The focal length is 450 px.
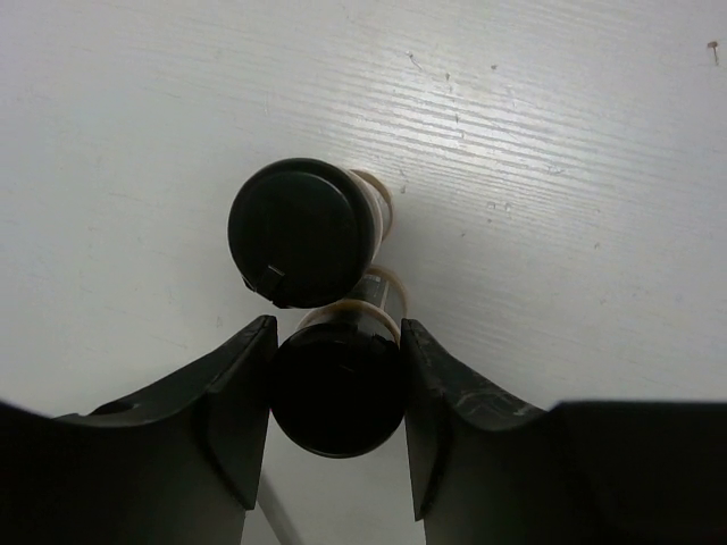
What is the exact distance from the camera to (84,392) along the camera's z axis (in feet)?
0.869

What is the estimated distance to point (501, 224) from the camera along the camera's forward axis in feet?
0.695

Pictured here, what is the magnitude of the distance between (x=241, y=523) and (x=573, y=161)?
0.194 metres

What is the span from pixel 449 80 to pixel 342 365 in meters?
0.146

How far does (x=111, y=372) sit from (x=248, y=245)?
0.626 ft

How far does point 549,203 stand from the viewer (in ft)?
0.679

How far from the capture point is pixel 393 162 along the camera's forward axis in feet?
0.701

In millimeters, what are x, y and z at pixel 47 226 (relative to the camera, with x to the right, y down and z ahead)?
(-172, -28, 247)

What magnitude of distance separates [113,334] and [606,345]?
0.264m

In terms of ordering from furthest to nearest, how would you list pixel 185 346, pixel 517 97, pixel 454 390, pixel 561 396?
pixel 185 346, pixel 561 396, pixel 517 97, pixel 454 390

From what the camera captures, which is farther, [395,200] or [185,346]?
[185,346]

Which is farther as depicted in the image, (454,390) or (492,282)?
(492,282)

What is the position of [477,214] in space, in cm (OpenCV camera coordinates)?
(5.9, -3.0, 21.3)

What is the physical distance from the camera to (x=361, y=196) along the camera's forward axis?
4.62 inches

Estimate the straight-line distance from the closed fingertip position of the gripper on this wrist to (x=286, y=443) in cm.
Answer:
13.3

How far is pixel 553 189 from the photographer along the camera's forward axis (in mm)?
205

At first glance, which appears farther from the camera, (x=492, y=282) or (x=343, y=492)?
(x=343, y=492)

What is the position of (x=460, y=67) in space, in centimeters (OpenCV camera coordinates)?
(4.8, -9.5, 20.1)

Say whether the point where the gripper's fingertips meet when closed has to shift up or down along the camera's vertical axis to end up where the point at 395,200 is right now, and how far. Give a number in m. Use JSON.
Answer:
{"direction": "up", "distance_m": 0.054}

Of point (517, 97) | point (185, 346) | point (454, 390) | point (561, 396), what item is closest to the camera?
point (454, 390)

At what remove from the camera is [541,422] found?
0.040 meters

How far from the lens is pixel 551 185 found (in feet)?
0.673

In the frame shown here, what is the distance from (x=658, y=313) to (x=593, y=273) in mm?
36

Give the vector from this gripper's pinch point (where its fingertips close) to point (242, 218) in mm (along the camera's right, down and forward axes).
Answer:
(-25, -32, -30)

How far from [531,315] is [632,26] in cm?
13.3

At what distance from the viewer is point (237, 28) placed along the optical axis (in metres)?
0.211

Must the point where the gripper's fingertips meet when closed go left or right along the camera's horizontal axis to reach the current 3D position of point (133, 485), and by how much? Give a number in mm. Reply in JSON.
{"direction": "left", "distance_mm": 23}
